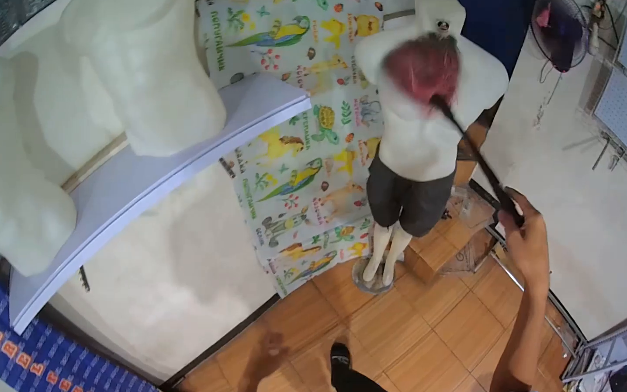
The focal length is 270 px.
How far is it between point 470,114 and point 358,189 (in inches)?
36.97

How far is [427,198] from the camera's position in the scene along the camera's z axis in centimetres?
95.3

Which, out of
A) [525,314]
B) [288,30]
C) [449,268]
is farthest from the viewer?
[449,268]

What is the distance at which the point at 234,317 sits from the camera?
1354 millimetres

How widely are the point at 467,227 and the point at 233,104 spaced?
5.107 feet

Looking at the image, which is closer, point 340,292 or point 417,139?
point 417,139

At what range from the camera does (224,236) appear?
1.134 m

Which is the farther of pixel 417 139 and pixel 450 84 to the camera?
pixel 417 139

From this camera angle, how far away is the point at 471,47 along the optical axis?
51.3 centimetres

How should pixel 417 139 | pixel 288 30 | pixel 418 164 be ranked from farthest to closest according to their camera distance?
pixel 288 30 > pixel 418 164 > pixel 417 139

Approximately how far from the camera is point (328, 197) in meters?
1.403

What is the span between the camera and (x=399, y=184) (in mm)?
862

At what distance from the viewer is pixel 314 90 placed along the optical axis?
1085 mm

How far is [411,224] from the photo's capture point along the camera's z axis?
3.740 ft

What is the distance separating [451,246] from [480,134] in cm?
78.2

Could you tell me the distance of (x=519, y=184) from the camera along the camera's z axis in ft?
4.392

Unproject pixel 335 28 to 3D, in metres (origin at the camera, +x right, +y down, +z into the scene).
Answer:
(0.091, -0.742, 1.014)

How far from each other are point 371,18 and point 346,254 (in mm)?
1349

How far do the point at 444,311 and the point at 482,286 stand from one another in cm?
35.5

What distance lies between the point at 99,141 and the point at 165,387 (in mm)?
1280

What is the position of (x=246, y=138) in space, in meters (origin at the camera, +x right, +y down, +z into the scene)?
(-0.172, -0.150, 0.667)

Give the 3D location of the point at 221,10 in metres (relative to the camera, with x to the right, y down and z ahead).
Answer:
(-0.297, -0.609, 0.681)

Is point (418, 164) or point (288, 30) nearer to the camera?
point (418, 164)
